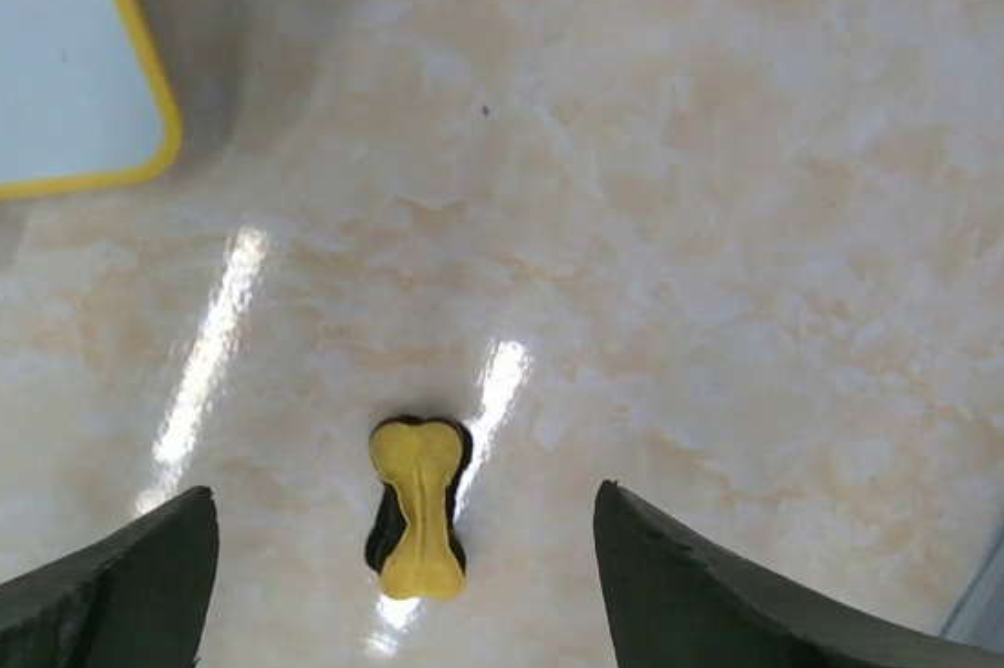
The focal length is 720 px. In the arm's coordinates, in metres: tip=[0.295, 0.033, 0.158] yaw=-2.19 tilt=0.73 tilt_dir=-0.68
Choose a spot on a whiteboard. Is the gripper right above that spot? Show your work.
Whiteboard: at (2, 79)
Going straight down, the gripper lands at: (394, 399)
Gap right in the picture ≈ -0.123 m
Gap up in the picture ≈ 0.107 m
Picture right, in the arm's axes = (cos(yaw), sin(yaw)) = (cos(-2.19), sin(-2.19)) = (-0.580, -0.814)
Picture up, in the arm's axes = (-sin(yaw), cos(yaw)) = (0.814, -0.580)
Move = gap right * picture right + gap up * picture up = -0.123 * (-0.580, -0.814) + 0.107 * (0.814, -0.580) = (0.158, 0.038) m
Target = tip + move = (0.295, 0.033) + (0.158, 0.038) = (0.453, 0.071) m
Length of the move = sqrt(0.158^2 + 0.038^2) = 0.163 m
Lined up (within 0.02 m)? 0.163 >= 0.02, so no
